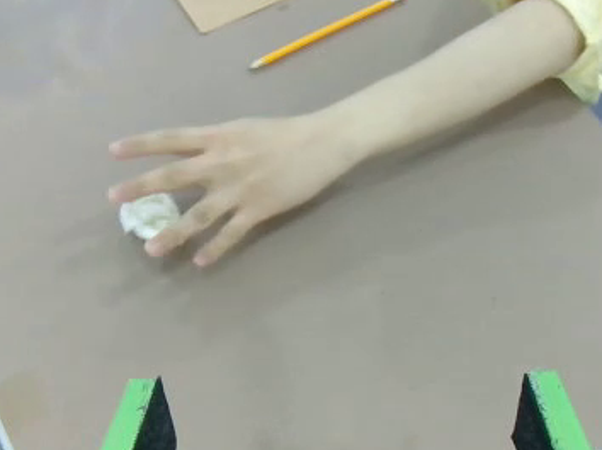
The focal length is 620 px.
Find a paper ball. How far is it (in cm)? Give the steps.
Position in the image: (147, 214)
Opposite edges: (120, 226), (179, 209)
Apparent size = √((179 - 120)² + (226 - 209)²) = 61 px
Actual size ≈ 5.0 cm
Depth = focal length × actual size / apparent size = 620 × 5.0 / 61 = 50.8 cm
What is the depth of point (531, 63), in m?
0.482
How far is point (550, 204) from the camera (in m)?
0.525
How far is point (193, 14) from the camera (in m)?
0.594
